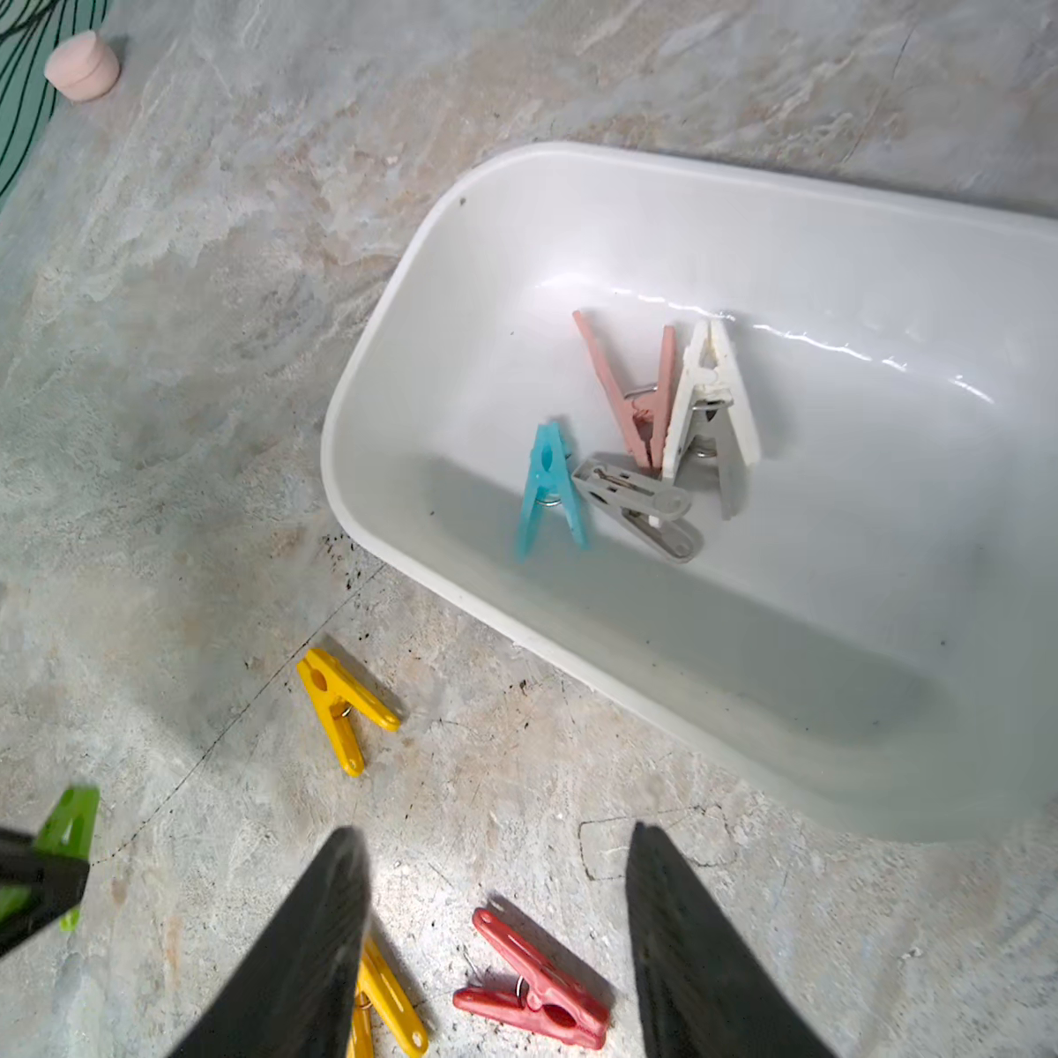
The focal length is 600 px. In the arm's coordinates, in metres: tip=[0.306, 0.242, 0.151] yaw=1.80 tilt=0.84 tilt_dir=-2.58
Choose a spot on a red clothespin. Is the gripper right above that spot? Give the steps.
Red clothespin: at (538, 993)
Where the gripper would land: (616, 791)
Gap right in the image ≈ -0.030 m
Gap up in the image ≈ -0.062 m
Image right, in the arm's axes = (cos(yaw), sin(yaw)) = (cos(1.80), sin(1.80)) = (-0.227, 0.974)
Image up, in the arm's axes = (-sin(yaw), cos(yaw)) = (-0.974, -0.227)
Move = gap right * image right + gap up * image up = -0.030 * (-0.227, 0.974) + (-0.062) * (-0.974, -0.227) = (0.067, -0.015) m
Target = tip + move = (0.306, 0.242) + (0.067, -0.015) = (0.373, 0.227) m
Distance to move = sqrt(0.067^2 + (-0.015)^2) = 0.069 m
Lined up (within 0.02 m)? 0.069 >= 0.02, so no
